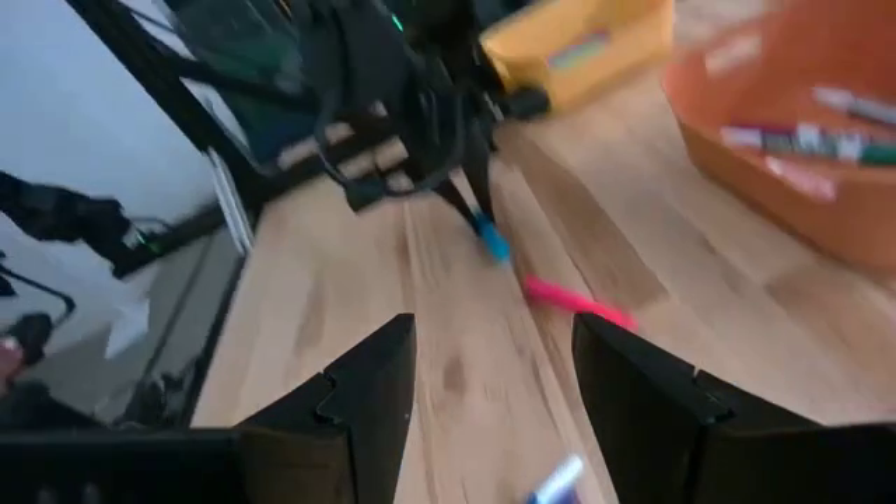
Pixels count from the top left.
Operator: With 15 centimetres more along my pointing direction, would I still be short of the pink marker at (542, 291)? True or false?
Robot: true
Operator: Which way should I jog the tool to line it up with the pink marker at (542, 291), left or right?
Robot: Pretty sure it's right.
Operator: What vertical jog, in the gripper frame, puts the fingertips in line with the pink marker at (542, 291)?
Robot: Go 8.7 centimetres down.
